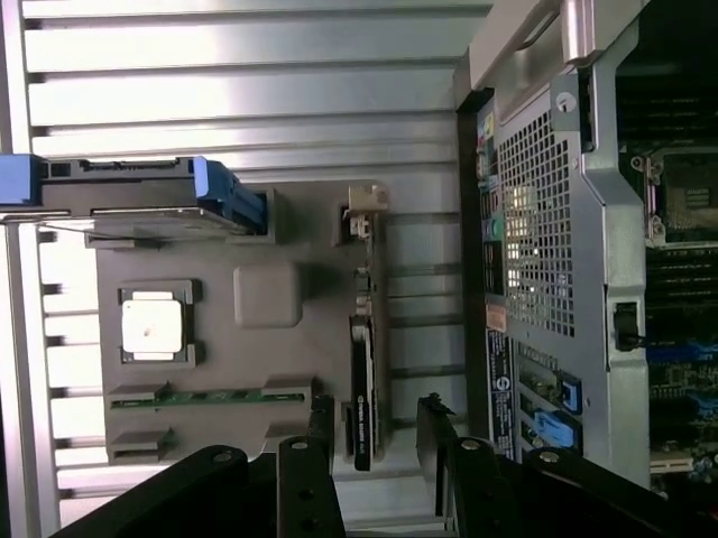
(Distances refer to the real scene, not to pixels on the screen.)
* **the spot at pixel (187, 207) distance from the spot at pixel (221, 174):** 2.0cm
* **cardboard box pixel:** Not visible
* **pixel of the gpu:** (365, 370)
